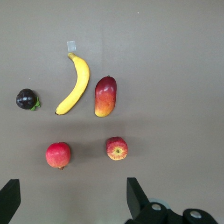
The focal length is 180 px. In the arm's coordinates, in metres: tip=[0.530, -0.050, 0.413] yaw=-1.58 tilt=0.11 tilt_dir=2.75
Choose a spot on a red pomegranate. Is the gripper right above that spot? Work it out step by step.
Red pomegranate: pixel (58, 155)
Going straight down, the gripper lands at: (88, 108)
Error right in the picture ≈ -0.089 m
Error up in the picture ≈ -0.131 m
Picture right, in the arm's axes = (cos(yaw), sin(yaw)) = (cos(-1.58), sin(-1.58)) = (-0.009, -1.000)
Picture up, in the arm's axes = (-sin(yaw), cos(yaw)) = (1.000, -0.009)
Move = error right × picture right + error up × picture up = -0.089 × (-0.009, -1.000) + (-0.131) × (1.000, -0.009) = (-0.130, 0.090) m
Target = tip + move = (0.530, -0.050) + (-0.130, 0.090) = (0.400, 0.040) m
Distance to move = √((-0.130)² + 0.090²) = 0.158 m
Lined up (within 0.02 m)? 0.158 ≥ 0.02, so no
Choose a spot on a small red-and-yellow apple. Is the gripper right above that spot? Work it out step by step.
Small red-and-yellow apple: pixel (117, 148)
Going straight down, the gripper lands at: (88, 108)
Error right in the picture ≈ 0.086 m
Error up in the picture ≈ -0.110 m
Picture right, in the arm's axes = (cos(yaw), sin(yaw)) = (cos(-1.58), sin(-1.58)) = (-0.009, -1.000)
Picture up, in the arm's axes = (-sin(yaw), cos(yaw)) = (1.000, -0.009)
Move = error right × picture right + error up × picture up = 0.086 × (-0.009, -1.000) + (-0.110) × (1.000, -0.009) = (-0.111, -0.085) m
Target = tip + move = (0.530, -0.050) + (-0.111, -0.085) = (0.419, -0.135) m
Distance to move = √((-0.111)² + (-0.085)²) = 0.140 m
Lined up (within 0.02 m)? 0.140 ≥ 0.02, so no
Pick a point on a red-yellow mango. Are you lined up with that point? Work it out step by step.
Red-yellow mango: pixel (105, 96)
Going straight down, the gripper lands at: (88, 108)
Error right in the picture ≈ 0.050 m
Error up in the picture ≈ 0.040 m
Picture right, in the arm's axes = (cos(yaw), sin(yaw)) = (cos(-1.58), sin(-1.58)) = (-0.009, -1.000)
Picture up, in the arm's axes = (-sin(yaw), cos(yaw)) = (1.000, -0.009)
Move = error right × picture right + error up × picture up = 0.050 × (-0.009, -1.000) + 0.040 × (1.000, -0.009) = (0.040, -0.050) m
Target = tip + move = (0.530, -0.050) + (0.040, -0.050) = (0.570, -0.100) m
Distance to move = √(0.040² + (-0.050)²) = 0.064 m
Lined up (within 0.02 m)? 0.064 ≥ 0.02, so no
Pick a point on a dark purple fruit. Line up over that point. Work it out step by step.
Dark purple fruit: pixel (26, 99)
Going straight down, the gripper lands at: (88, 108)
Error right in the picture ≈ -0.177 m
Error up in the picture ≈ 0.035 m
Picture right, in the arm's axes = (cos(yaw), sin(yaw)) = (cos(-1.58), sin(-1.58)) = (-0.009, -1.000)
Picture up, in the arm's axes = (-sin(yaw), cos(yaw)) = (1.000, -0.009)
Move = error right × picture right + error up × picture up = -0.177 × (-0.009, -1.000) + 0.035 × (1.000, -0.009) = (0.037, 0.177) m
Target = tip + move = (0.530, -0.050) + (0.037, 0.177) = (0.567, 0.127) m
Distance to move = √(0.037² + 0.177²) = 0.181 m
Lined up already (within 0.02 m)? 0.181 ≥ 0.02, so no
